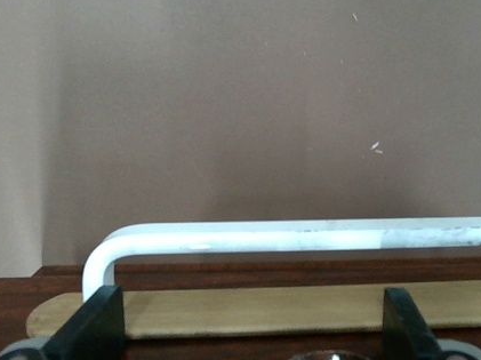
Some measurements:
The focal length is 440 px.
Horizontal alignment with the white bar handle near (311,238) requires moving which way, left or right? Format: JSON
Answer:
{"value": "right"}
